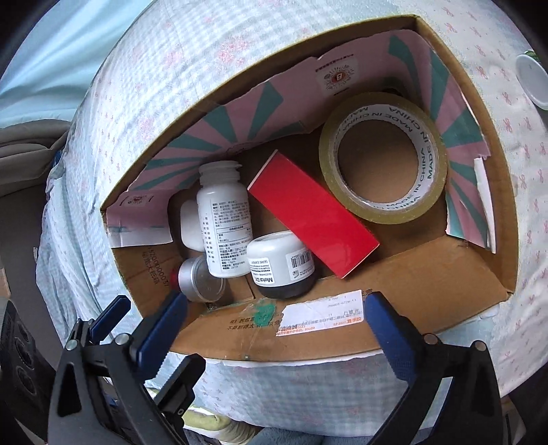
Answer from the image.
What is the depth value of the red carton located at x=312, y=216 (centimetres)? About 14.5 cm.
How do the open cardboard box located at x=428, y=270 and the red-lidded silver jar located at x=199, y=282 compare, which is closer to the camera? The open cardboard box.
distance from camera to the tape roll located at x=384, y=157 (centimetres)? About 14.4 cm.
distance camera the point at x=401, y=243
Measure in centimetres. About 15.1 cm.
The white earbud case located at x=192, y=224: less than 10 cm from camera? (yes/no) No.
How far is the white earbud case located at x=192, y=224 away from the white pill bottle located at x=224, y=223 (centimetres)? About 6.3 cm.
